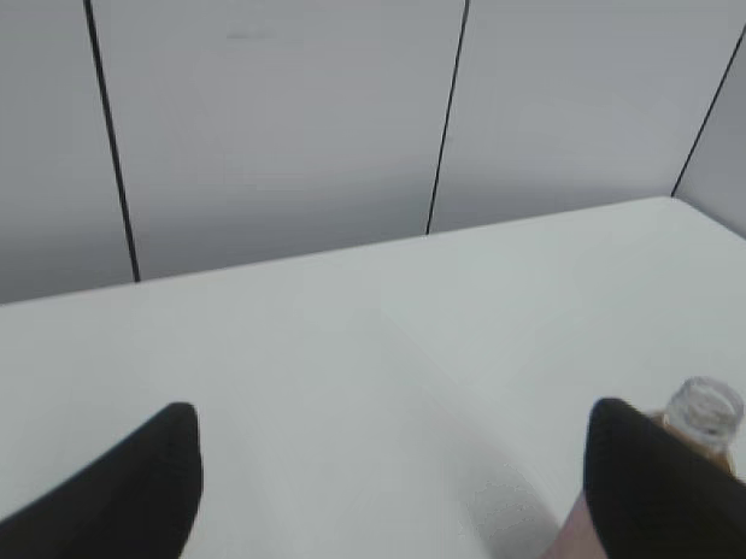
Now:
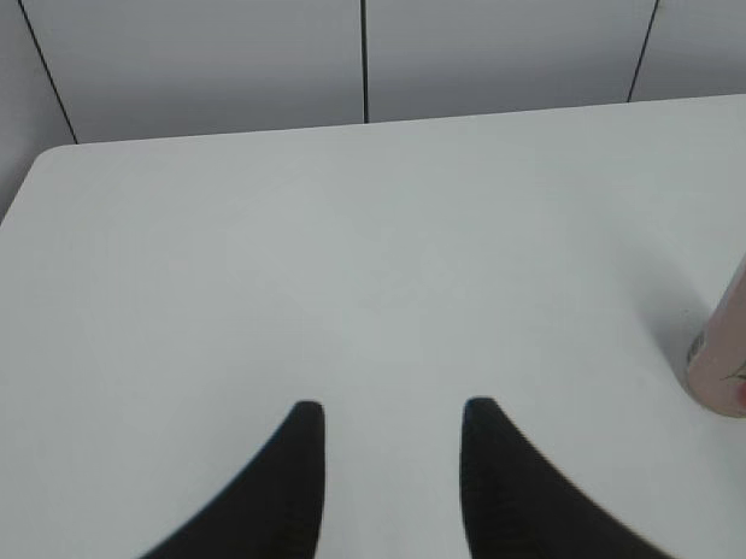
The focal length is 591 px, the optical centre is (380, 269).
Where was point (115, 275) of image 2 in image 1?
out of view
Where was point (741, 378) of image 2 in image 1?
out of view
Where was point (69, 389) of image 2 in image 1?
out of view
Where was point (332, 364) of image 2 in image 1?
out of view
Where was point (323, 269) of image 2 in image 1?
hidden
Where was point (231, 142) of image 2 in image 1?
out of view
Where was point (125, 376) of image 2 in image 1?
out of view
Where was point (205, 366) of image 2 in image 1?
out of view
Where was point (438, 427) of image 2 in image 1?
out of view
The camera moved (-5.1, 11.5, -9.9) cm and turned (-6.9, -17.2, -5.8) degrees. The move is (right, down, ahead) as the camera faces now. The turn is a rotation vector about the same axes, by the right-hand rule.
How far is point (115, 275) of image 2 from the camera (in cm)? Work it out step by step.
In image 1: out of view, so can't triangulate
Depth by eye ~ 53.7 cm
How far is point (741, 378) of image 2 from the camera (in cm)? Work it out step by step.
In image 1: out of view, so can't triangulate
Depth by eye ~ 40.5 cm
